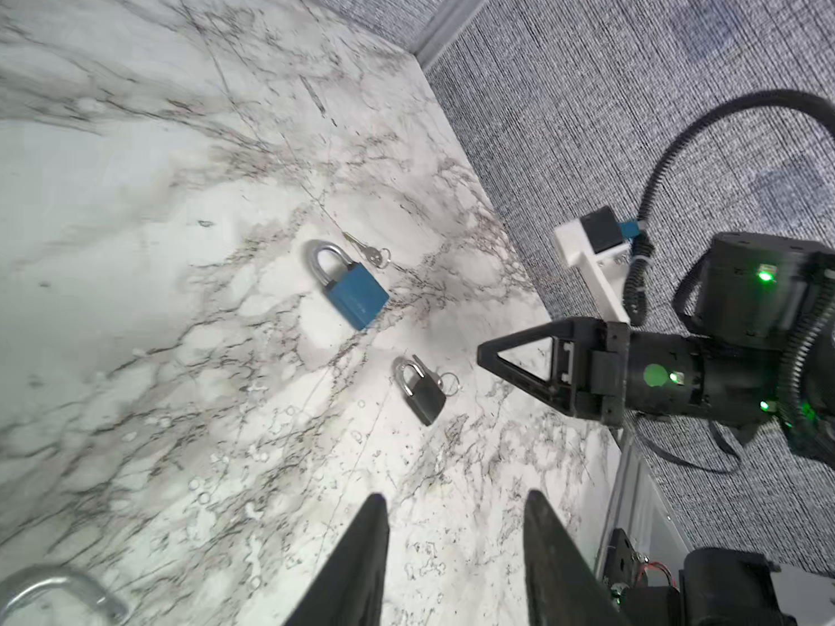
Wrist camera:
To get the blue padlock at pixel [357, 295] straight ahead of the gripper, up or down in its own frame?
Down.

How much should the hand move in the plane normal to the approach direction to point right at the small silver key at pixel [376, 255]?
69 mm to the left, 39 mm down.

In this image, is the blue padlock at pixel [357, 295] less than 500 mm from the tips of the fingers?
Yes.

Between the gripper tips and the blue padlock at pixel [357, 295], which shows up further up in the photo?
The blue padlock at pixel [357, 295].

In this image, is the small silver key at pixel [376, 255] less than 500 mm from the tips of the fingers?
Yes.

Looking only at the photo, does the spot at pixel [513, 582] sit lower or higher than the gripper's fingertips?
Lower.

